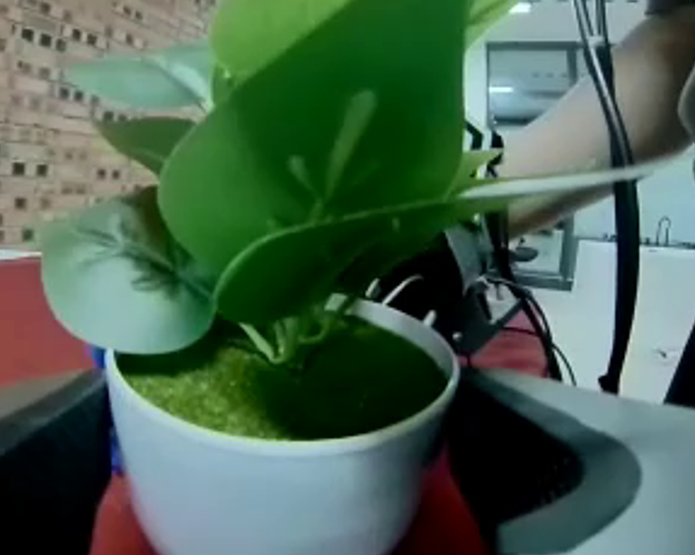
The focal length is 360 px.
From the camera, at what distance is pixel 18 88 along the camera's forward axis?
3.382 ft

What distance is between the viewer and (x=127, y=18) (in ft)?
4.601

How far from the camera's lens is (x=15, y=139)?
1.092 metres

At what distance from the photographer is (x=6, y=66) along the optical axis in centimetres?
94.9

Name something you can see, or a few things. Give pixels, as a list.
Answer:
- white flower pot [282, 500]

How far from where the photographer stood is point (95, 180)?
152.5 cm

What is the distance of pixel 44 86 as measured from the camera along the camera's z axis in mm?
1137
